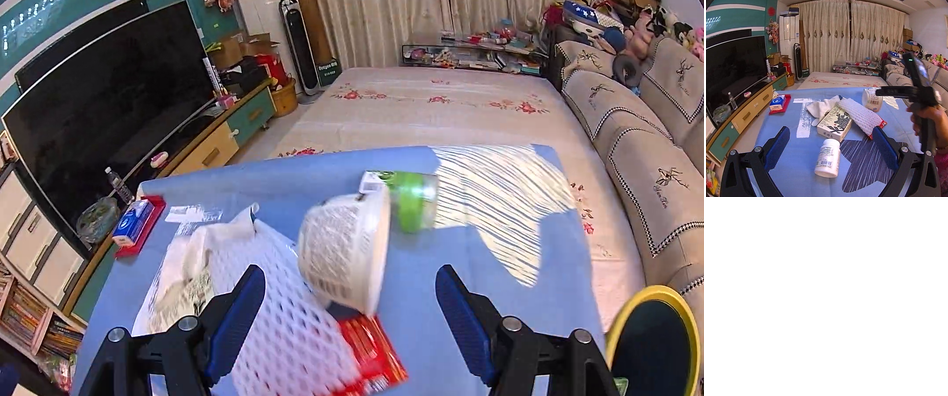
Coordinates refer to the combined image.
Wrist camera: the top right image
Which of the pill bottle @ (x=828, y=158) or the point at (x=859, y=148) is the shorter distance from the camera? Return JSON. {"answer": "pill bottle @ (x=828, y=158)"}
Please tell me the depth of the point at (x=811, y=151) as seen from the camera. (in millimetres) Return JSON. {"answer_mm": 231}
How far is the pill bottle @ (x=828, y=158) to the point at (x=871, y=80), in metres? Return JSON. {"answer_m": 2.230}
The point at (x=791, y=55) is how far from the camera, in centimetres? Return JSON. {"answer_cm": 226.4}
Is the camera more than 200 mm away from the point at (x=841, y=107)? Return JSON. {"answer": true}
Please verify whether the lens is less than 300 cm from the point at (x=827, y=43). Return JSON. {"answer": true}
